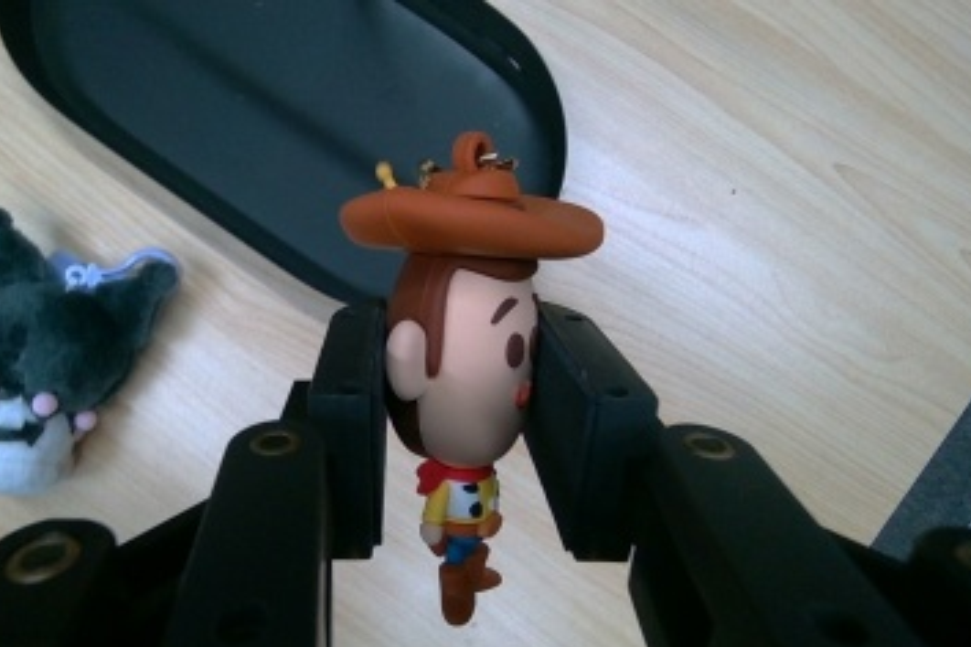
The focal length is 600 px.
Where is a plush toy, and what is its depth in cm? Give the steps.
Pixel: (48, 360)
Endpoints: (9, 493), (73, 260)
Apparent size = √((73 - 9)² + (493 - 260)²) = 242 px
Actual size ≈ 11.1 cm
Distance = focal length × actual size / apparent size = 600 × 11.1 / 242 = 27.5 cm
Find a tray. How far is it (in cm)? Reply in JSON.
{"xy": [281, 124], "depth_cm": 30.2}
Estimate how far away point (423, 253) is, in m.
0.094
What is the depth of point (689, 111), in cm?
29.9
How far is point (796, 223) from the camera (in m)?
0.298
